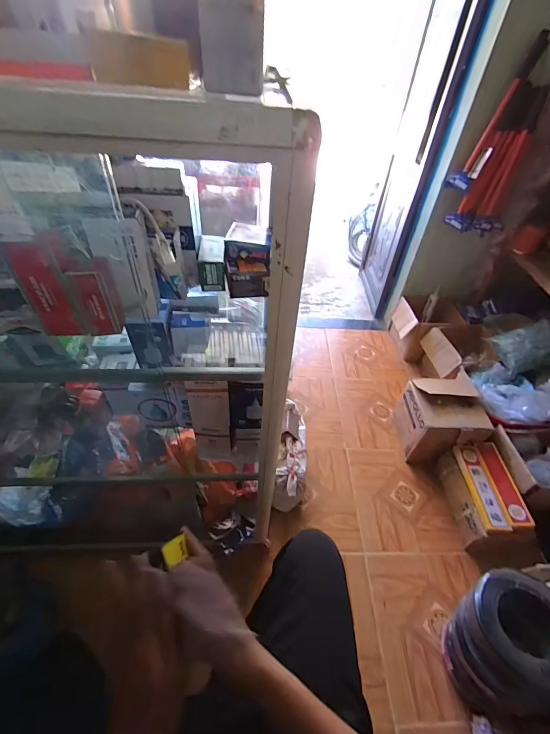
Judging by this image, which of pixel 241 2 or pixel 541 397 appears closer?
pixel 241 2

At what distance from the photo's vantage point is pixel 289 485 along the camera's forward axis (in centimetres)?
112.2

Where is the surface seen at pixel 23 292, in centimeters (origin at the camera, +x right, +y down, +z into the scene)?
(-39.8, -11.7, 53.7)

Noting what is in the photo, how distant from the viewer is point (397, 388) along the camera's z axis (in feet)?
5.269

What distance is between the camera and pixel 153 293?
0.638 m

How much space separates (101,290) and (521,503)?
1.352 meters

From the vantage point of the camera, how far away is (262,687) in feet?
1.189

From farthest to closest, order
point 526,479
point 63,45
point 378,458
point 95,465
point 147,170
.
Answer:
point 378,458
point 526,479
point 95,465
point 147,170
point 63,45

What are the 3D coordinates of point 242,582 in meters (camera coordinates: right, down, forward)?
(-0.101, 0.669, 1.037)

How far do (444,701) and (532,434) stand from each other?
91.6 cm

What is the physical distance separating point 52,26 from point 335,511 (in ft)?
4.361

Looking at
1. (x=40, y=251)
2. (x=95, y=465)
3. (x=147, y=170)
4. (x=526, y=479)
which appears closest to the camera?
(x=40, y=251)

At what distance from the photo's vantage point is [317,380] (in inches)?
65.38

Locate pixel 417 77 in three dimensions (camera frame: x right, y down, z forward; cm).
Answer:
(73.8, -148.6, 172.5)

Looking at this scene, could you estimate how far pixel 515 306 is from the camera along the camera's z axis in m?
1.618

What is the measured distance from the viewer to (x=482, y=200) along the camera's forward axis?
4.763ft

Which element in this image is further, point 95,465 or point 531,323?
point 531,323

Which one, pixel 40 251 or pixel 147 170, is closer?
pixel 40 251

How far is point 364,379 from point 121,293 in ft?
4.297

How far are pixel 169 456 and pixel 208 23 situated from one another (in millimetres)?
994

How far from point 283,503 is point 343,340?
3.421 ft

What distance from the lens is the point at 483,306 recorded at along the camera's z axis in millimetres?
1722

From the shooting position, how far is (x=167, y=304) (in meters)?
0.755
